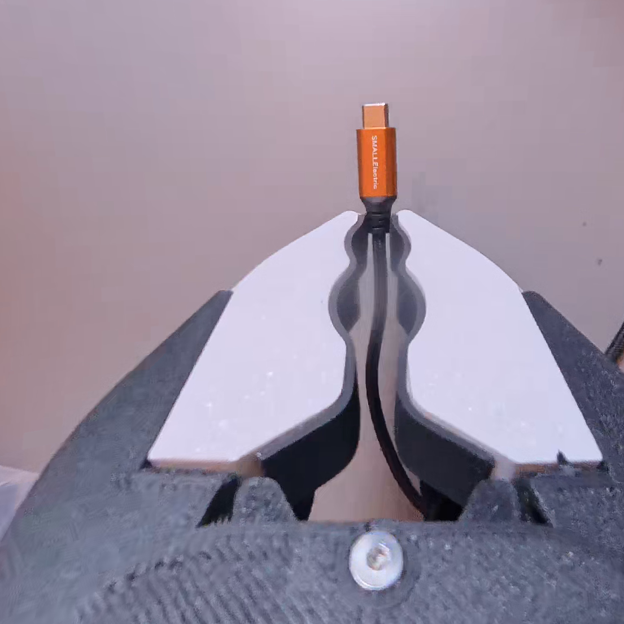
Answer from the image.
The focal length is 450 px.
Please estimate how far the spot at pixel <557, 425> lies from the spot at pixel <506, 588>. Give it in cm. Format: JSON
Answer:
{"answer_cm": 2.7}
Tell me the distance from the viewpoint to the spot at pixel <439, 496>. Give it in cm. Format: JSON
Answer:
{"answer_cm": 18.1}
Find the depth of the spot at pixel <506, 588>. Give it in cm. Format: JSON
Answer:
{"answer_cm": 5.0}
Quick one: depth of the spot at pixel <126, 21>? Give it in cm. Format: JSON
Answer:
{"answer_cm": 18.9}
